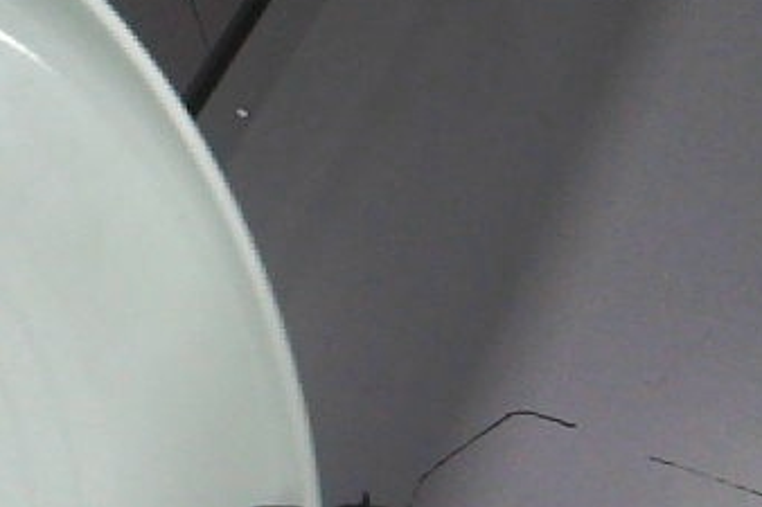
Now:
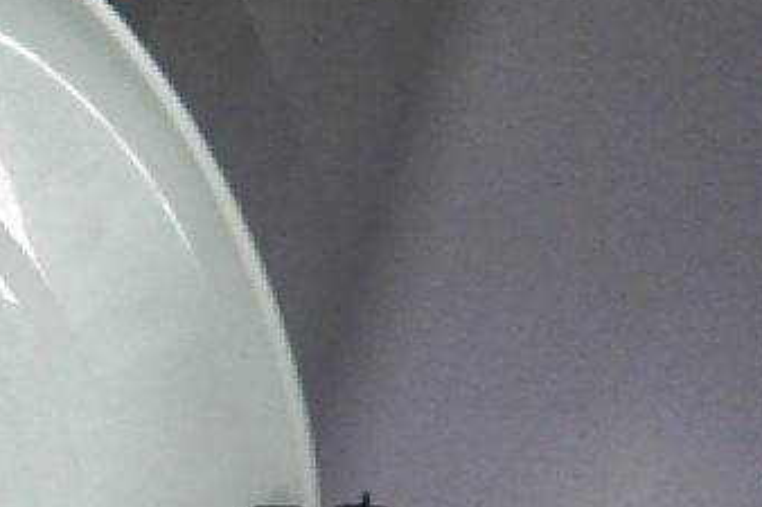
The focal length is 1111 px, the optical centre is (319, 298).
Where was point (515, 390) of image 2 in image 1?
[707, 280]
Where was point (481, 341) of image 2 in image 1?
[678, 231]
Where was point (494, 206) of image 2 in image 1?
[705, 107]
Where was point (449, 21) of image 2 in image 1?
out of view
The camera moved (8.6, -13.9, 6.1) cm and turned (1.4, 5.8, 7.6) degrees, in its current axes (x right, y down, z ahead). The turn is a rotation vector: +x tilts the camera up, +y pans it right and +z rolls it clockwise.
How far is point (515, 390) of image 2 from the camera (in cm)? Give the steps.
In image 1: (707, 280)
Lens distortion: small
With the camera's turn undone = (707, 280) rotated by (-1.4, -5.8, -7.6) degrees = (581, 265)
Parallax in y = 265 − 390 = -125 px
Pixels from centre = 265 − 298 = -33 px
Depth = (focal length × move down − pixels from centre × move ahead) ÷ parallax = (1111 × (-13.9) − (-33) × 6.1) ÷ (-125) = (-15442.9 − (-201.3)) ÷ (-125) = -15241.6 ÷ (-125) = 121.9 cm
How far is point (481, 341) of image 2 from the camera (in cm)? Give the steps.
In image 1: (678, 231)
Lens distortion: small
With the camera's turn undone = (678, 231) rotated by (-1.4, -5.8, -7.6) degrees = (547, 221)
Parallax in y = 221 − 341 = -120 px
Pixels from centre = 221 − 298 = -77 px
Depth = (focal length × move down − pixels from centre × move ahead) ÷ parallax = (1111 × (-13.9) − (-77) × 6.1) ÷ (-120) = (-15442.9 − (-469.7)) ÷ (-120) = -14973.2 ÷ (-120) = 124.8 cm
